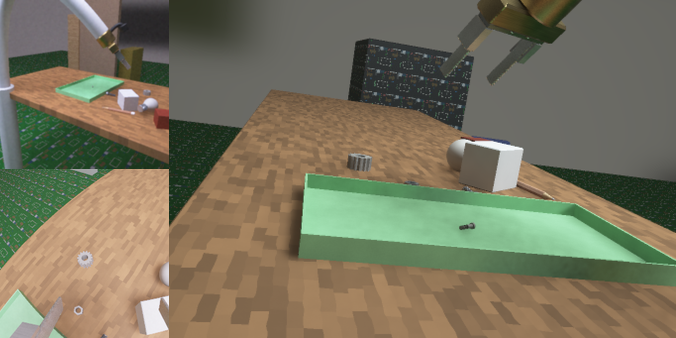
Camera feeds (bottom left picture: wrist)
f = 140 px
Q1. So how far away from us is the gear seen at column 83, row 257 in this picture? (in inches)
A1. The depth is 12.1 in.

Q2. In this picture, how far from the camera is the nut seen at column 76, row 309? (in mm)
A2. Around 259 mm.

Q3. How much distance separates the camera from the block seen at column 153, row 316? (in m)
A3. The block seen at column 153, row 316 sits about 0.182 m away.

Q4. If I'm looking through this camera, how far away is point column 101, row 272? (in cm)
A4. Its depth is about 29.3 cm.

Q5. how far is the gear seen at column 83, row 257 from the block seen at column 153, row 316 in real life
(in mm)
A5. Looks like 183 mm.

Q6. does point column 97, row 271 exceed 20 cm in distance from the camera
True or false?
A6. true

